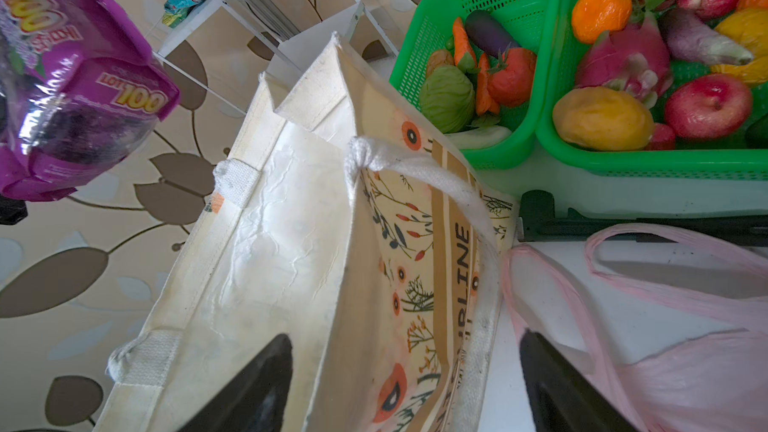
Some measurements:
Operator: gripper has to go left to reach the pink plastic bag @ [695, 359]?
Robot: nope
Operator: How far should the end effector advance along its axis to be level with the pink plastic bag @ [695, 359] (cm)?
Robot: In the gripper's forward direction, the gap from the tips to the pink plastic bag @ [695, 359] measures 9.1 cm.
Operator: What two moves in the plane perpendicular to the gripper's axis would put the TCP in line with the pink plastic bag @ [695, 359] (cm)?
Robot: The in-plane displacement from the gripper axis to the pink plastic bag @ [695, 359] amounts to 24.8 cm to the right and 14.5 cm down.
